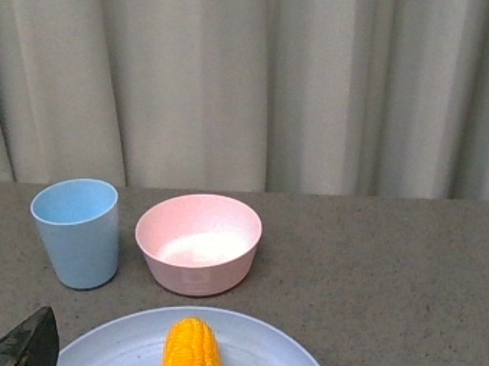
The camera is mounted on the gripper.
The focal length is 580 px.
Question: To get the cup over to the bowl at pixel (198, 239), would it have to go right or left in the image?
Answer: Right.

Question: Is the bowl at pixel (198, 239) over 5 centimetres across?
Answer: Yes.

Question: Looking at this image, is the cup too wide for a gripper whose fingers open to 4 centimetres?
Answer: Yes.

